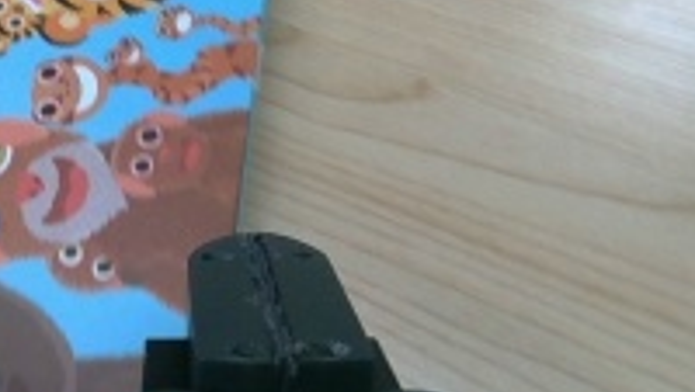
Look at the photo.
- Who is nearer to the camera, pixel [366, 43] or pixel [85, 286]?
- Pixel [85, 286].
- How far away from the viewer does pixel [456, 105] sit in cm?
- Roughly 18 cm.
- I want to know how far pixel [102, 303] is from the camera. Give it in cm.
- Roughly 12 cm.
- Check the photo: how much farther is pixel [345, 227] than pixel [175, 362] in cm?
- Roughly 8 cm.
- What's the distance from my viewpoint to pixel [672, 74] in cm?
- Roughly 19 cm.
